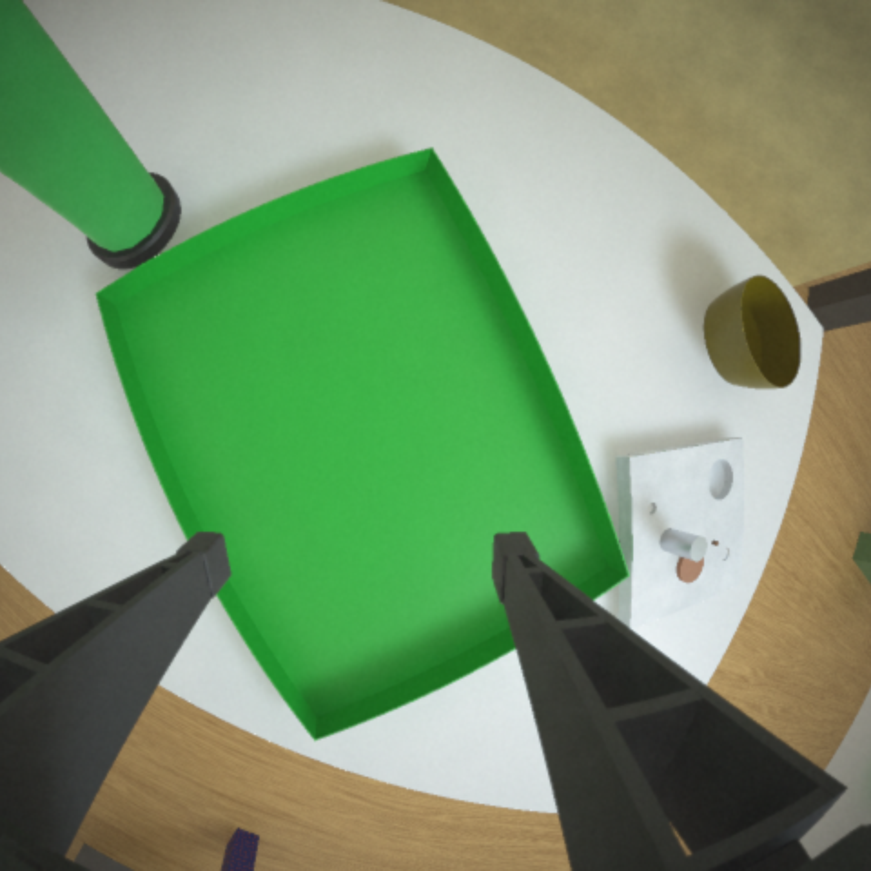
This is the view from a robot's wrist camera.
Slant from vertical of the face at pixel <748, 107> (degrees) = 0
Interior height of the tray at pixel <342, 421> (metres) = 0.033
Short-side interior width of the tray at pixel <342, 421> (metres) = 0.290
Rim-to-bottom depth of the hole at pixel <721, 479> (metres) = 0.012
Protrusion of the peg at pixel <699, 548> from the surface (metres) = 0.042
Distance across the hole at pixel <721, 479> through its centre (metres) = 0.041
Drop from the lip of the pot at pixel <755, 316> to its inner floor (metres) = 0.055
